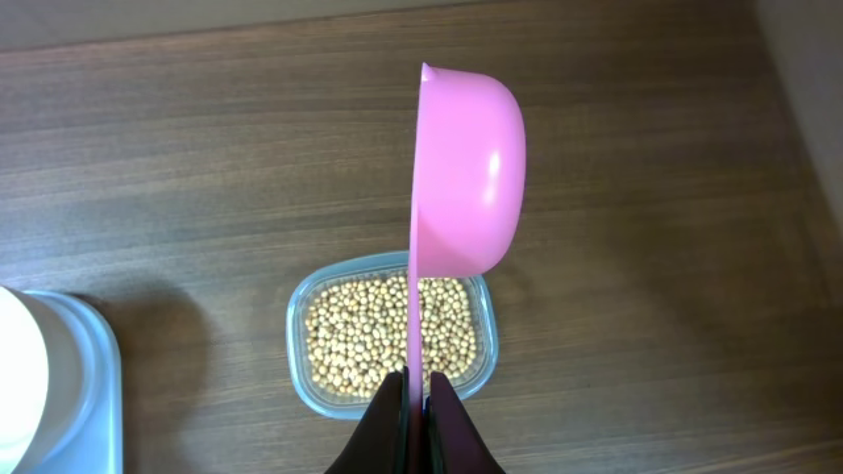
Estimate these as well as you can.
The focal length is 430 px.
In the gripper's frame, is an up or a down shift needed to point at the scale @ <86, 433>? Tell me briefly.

Go down.

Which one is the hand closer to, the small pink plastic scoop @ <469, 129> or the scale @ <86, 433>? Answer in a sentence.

For the small pink plastic scoop @ <469, 129> versus the scale @ <86, 433>, the item nearer the tool tip is the small pink plastic scoop.

